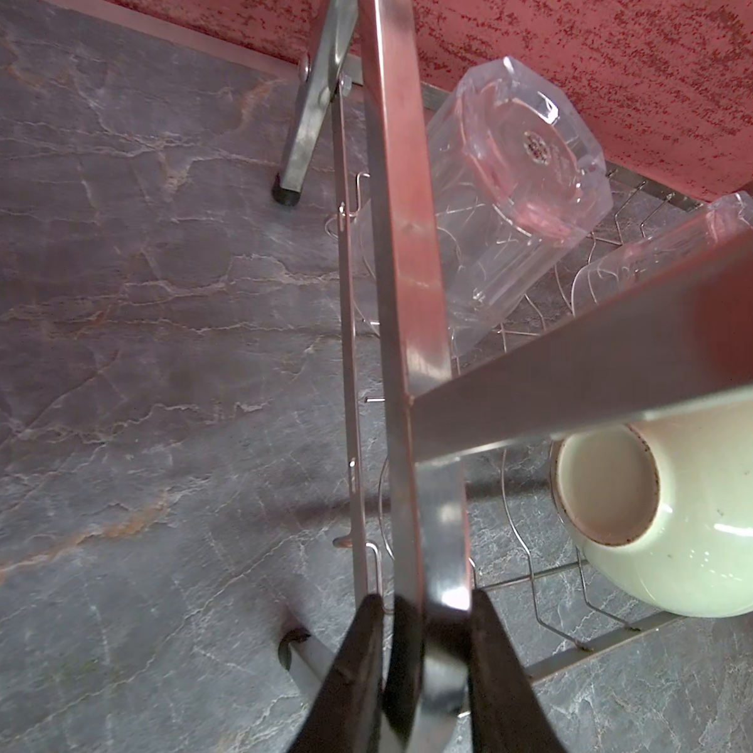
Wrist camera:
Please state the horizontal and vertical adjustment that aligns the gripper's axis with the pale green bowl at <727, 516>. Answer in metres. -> 0.113 metres to the right and 0.025 metres down
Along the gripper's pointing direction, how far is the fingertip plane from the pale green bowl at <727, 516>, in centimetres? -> approximately 5.4 centimetres
